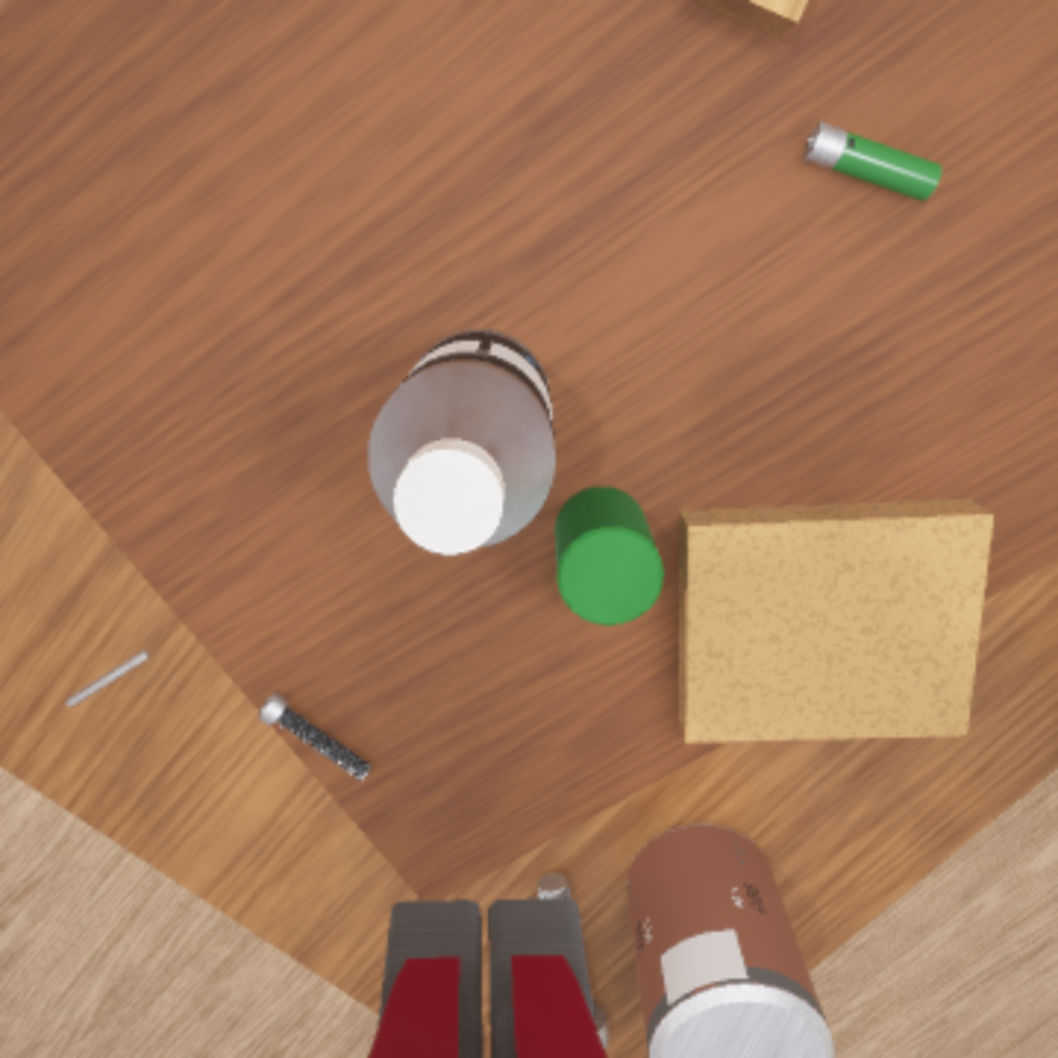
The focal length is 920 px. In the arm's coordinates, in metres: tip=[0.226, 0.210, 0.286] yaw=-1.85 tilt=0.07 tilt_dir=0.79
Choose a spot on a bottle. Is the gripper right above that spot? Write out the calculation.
Bottle: pixel (462, 421)
Going straight down, the gripper lands at: (519, 450)
Gap right in the picture ≈ -0.016 m
Gap up in the picture ≈ 0.010 m
Picture right, in the arm's axes = (cos(yaw), sin(yaw)) = (cos(-1.85), sin(-1.85)) = (-0.276, -0.961)
Picture up, in the arm's axes = (-sin(yaw), cos(yaw)) = (0.961, -0.276)
Move = gap right * picture right + gap up * picture up = -0.016 * (-0.276, -0.961) + 0.010 * (0.961, -0.276) = (0.014, 0.013) m
Target = tip + move = (0.226, 0.210) + (0.014, 0.013) = (0.240, 0.223) m
Length of the move = sqrt(0.014^2 + 0.013^2) = 0.019 m
Lined up (within 0.02 m)? 0.019 < 0.02, so yes
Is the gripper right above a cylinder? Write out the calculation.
Cylinder: pixel (606, 556)
Going straight down, the gripper lands at: (519, 450)
Gap right in the picture ≈ 0.033 m
Gap up in the picture ≈ -0.057 m
Picture right, in the arm's axes = (cos(yaw), sin(yaw)) = (cos(-1.85), sin(-1.85)) = (-0.276, -0.961)
Picture up, in the arm's axes = (-sin(yaw), cos(yaw)) = (0.961, -0.276)
Move = gap right * picture right + gap up * picture up = 0.033 * (-0.276, -0.961) + (-0.057) * (0.961, -0.276) = (-0.064, -0.016) m
Target = tip + move = (0.226, 0.210) + (-0.064, -0.016) = (0.162, 0.194) m
Length of the move = sqrt((-0.064)^2 + (-0.016)^2) = 0.066 m
Lined up (within 0.02 m)? 0.066 >= 0.02, so no
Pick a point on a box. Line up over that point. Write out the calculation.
Box: pixel (830, 621)
Going straight down, the gripper lands at: (519, 450)
Gap right in the picture ≈ 0.133 m
Gap up in the picture ≈ -0.099 m
Picture right, in the arm's axes = (cos(yaw), sin(yaw)) = (cos(-1.85), sin(-1.85)) = (-0.276, -0.961)
Picture up, in the arm's axes = (-sin(yaw), cos(yaw)) = (0.961, -0.276)
Move = gap right * picture right + gap up * picture up = 0.133 * (-0.276, -0.961) + (-0.099) * (0.961, -0.276) = (-0.132, -0.100) m
Target = tip + move = (0.226, 0.210) + (-0.132, -0.100) = (0.094, 0.110) m
Length of the move = sqrt((-0.132)^2 + (-0.100)^2) = 0.166 m
Lined up before moving (within 0.02 m)? 0.166 >= 0.02, so no
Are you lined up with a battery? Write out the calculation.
Battery: pixel (871, 163)
Going straight down, the gripper lands at: (519, 450)
Gap right in the picture ≈ 0.132 m
Gap up in the picture ≈ 0.086 m
Picture right, in the arm's axes = (cos(yaw), sin(yaw)) = (cos(-1.85), sin(-1.85)) = (-0.276, -0.961)
Picture up, in the arm's axes = (-sin(yaw), cos(yaw)) = (0.961, -0.276)
Move = gap right * picture right + gap up * picture up = 0.132 * (-0.276, -0.961) + 0.086 * (0.961, -0.276) = (0.046, -0.151) m
Target = tip + move = (0.226, 0.210) + (0.046, -0.151) = (0.272, 0.059) m
Length of the move = sqrt(0.046^2 + (-0.151)^2) = 0.158 m
Lined up (within 0.02 m)? 0.158 >= 0.02, so no
